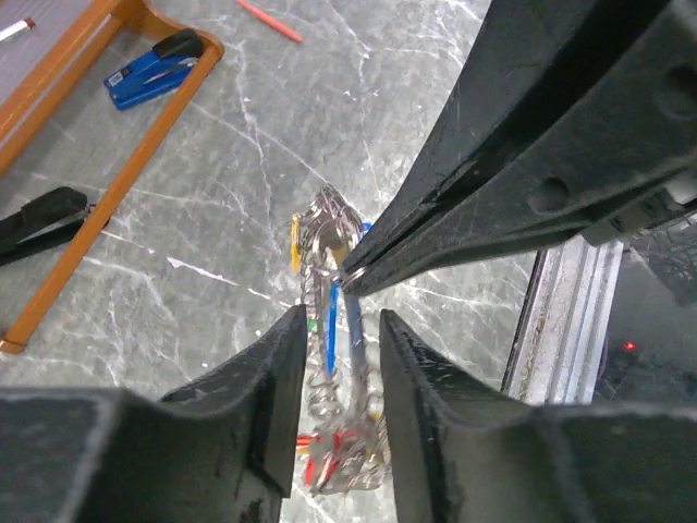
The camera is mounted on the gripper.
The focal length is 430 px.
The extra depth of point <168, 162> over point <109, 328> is 8.0 centimeters.
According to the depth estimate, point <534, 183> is 9.5 centimeters from the camera.
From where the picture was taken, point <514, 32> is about 8.6 centimeters away.
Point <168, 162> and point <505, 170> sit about 57.6 centimeters from each other.
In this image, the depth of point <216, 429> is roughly 5.0 centimeters.
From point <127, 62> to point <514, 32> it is 71.8 centimeters.
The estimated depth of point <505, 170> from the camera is 10.0 centimeters.
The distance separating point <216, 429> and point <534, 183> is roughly 8.2 centimeters.
